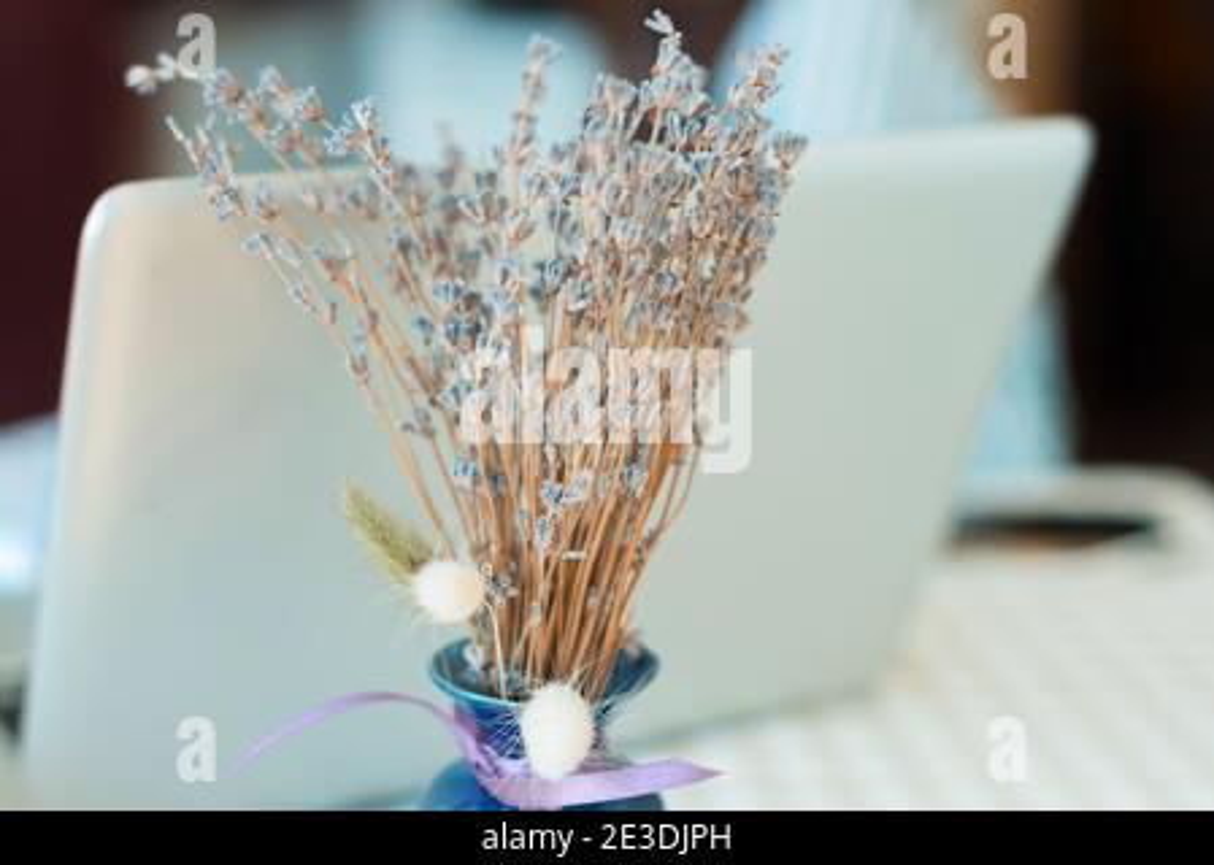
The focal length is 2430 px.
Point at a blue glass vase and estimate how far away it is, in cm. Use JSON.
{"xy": [506, 728], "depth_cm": 65.5}
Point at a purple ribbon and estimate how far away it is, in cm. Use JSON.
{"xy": [493, 763], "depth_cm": 66.5}
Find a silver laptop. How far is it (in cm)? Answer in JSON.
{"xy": [285, 431], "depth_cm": 70.7}
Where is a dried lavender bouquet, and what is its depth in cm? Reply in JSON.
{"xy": [512, 309], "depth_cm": 62.3}
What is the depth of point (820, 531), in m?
0.821
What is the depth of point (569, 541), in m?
0.649
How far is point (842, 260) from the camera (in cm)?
75.7
